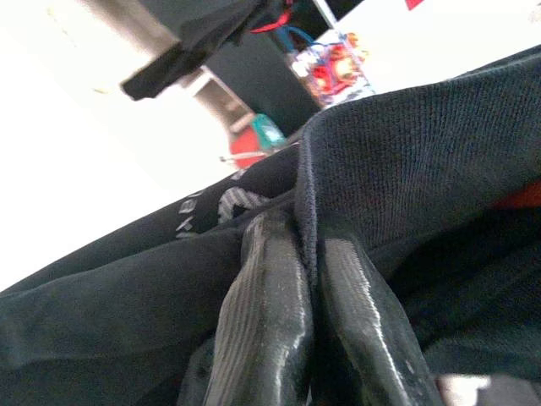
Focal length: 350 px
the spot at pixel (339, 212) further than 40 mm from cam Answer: yep
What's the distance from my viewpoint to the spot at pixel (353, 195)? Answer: 90 mm
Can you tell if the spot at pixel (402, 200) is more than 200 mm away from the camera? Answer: nope
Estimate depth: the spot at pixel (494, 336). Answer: 87 mm
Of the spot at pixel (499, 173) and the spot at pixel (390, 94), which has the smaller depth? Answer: the spot at pixel (390, 94)
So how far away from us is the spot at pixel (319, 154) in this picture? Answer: 81 mm
